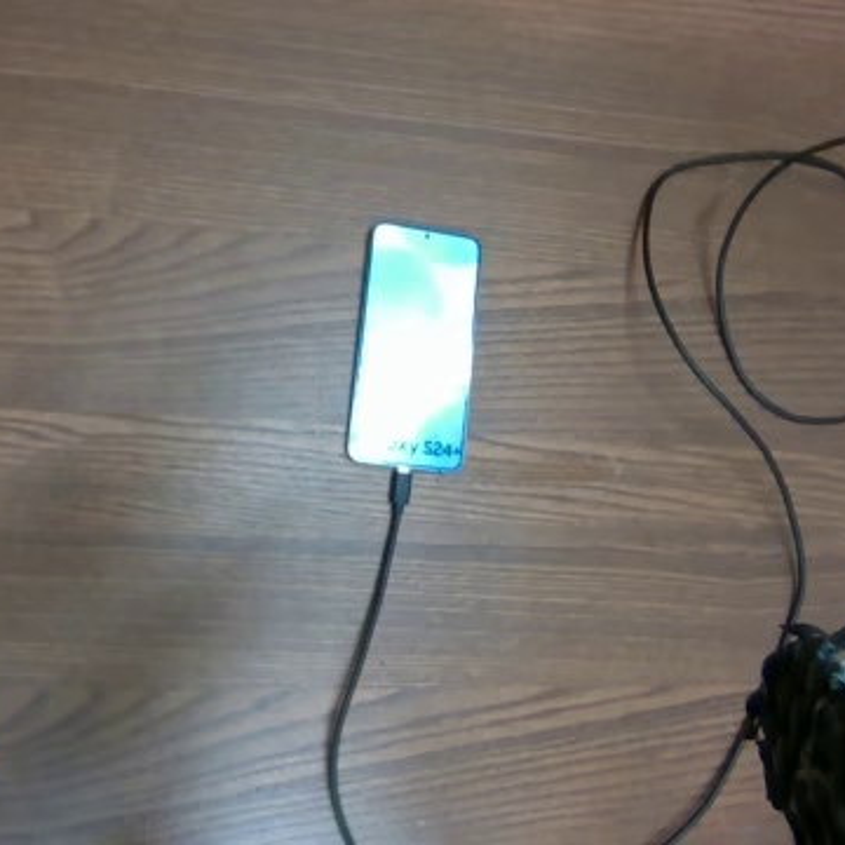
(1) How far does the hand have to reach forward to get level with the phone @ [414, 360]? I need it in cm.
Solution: 38.8 centimeters
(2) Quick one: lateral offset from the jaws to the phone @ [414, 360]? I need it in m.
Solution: 0.040 meters to the right
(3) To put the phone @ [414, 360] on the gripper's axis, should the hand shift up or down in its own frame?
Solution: down
